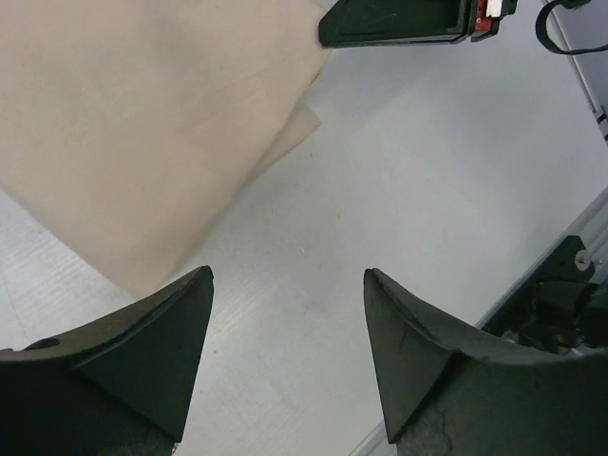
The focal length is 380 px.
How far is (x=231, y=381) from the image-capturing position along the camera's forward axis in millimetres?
362

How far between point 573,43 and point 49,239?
2.181ft

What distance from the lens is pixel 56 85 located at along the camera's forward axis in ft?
0.833

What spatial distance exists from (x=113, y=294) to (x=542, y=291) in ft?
1.607

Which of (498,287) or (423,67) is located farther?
(498,287)

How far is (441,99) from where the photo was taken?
429mm

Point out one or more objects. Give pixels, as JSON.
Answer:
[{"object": "cloth", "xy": [143, 114]}]

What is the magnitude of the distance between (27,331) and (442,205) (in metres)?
0.427

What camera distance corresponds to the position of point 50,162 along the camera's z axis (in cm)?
25.6

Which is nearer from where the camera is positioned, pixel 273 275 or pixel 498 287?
pixel 273 275

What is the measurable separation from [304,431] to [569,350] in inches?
13.63

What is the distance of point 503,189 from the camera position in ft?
1.525

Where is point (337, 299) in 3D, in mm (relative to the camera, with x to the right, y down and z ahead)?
(38, 71, 395)

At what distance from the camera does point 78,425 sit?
0.206 feet

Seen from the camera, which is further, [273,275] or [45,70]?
[273,275]

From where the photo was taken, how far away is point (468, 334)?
8.2 centimetres

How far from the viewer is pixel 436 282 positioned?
0.436 meters

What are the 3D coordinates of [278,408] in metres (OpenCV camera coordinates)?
(-0.024, 0.178, 0.378)
